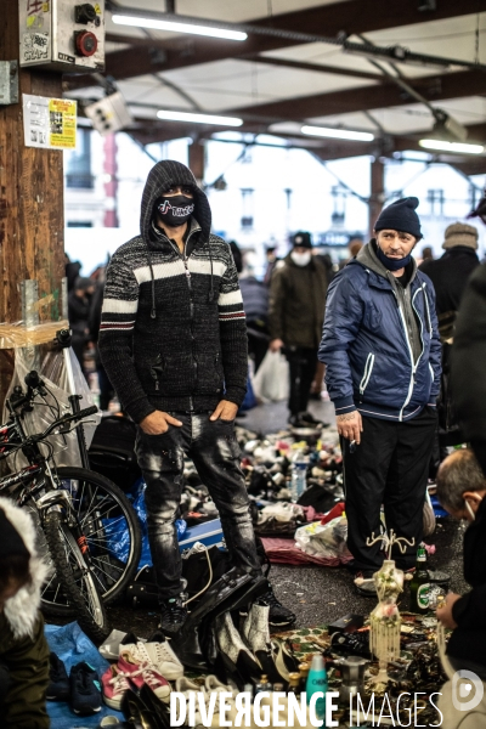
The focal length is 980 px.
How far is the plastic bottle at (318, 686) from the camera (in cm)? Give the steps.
Endpoints: (321, 655), (317, 719)
Actual size ≈ 23.4 cm
Apparent size = √((321 - 317)² + (719 - 655)²) = 64 px
Distance = focal length × actual size / apparent size = 980 × 23.4 / 64 = 358.3 cm
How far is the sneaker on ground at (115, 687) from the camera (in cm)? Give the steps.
Endpoints: (115, 664), (115, 709)
Actual size ≈ 18.5 cm
Apparent size = 709 - 664 = 45 px
Distance = focal length × actual size / apparent size = 980 × 18.5 / 45 = 402.9 cm
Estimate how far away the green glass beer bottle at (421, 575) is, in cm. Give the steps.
Endpoints: (420, 544), (419, 613)
Actual size ≈ 35.5 cm
Apparent size = √((420 - 419)² + (613 - 544)²) = 69 px
Distance = focal length × actual size / apparent size = 980 × 35.5 / 69 = 504.2 cm
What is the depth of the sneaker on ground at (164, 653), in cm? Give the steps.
Endpoints: (151, 637), (177, 679)
Actual size ≈ 20.7 cm
Apparent size = √((177 - 151)² + (679 - 637)²) = 49 px
Distance = focal length × actual size / apparent size = 980 × 20.7 / 49 = 414.0 cm
